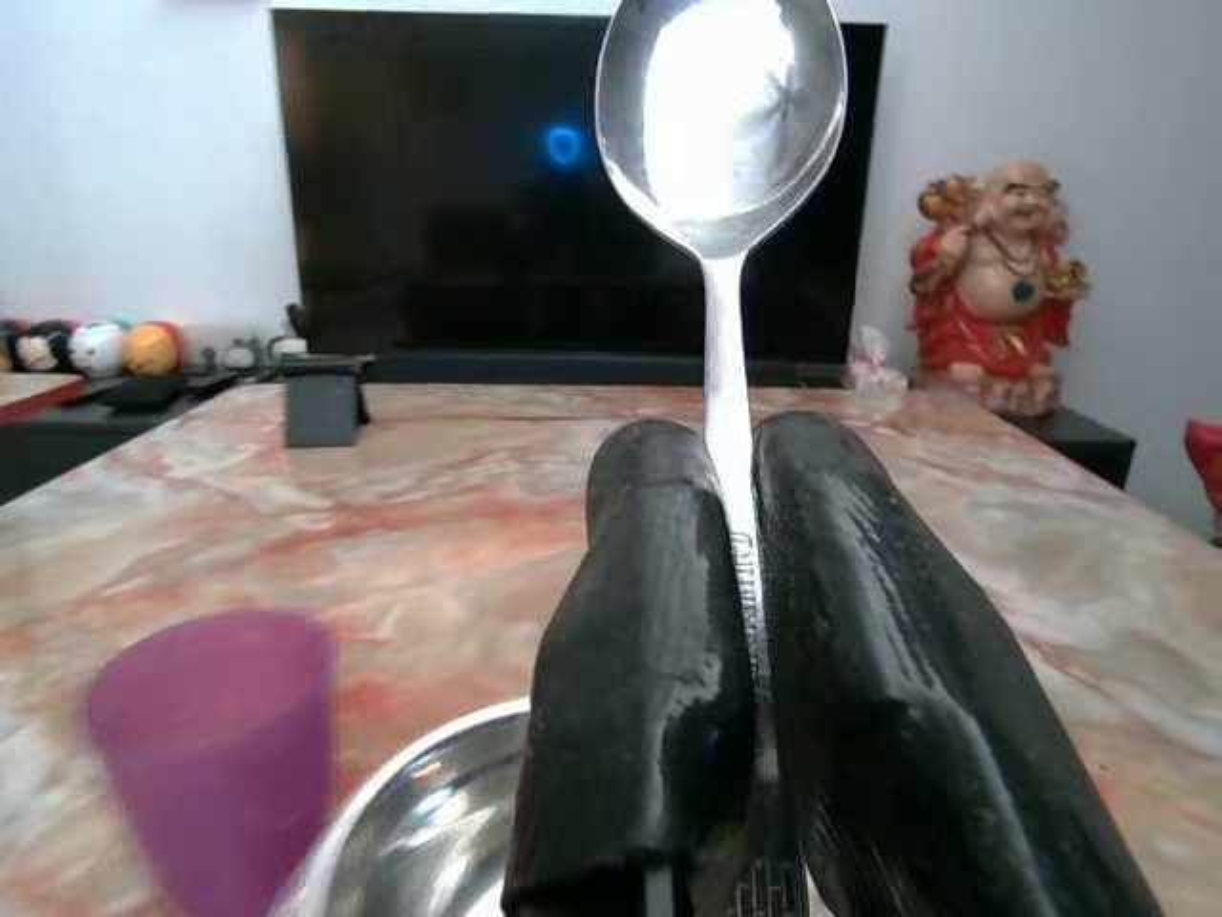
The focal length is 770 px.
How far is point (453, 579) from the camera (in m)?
0.42
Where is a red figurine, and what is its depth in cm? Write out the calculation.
Location: (995, 277)
Endpoints: (911, 290), (1083, 290)
Apparent span = 1083 - 911 = 172 px
Physical span ≈ 27.1 cm
Depth = focal length × physical span / apparent span = 770 × 27.1 / 172 = 121.3 cm
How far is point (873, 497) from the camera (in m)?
0.07
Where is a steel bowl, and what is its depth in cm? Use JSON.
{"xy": [432, 833], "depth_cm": 21.1}
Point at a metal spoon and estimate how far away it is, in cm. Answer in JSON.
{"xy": [724, 115], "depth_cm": 12.5}
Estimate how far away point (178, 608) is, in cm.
39.3
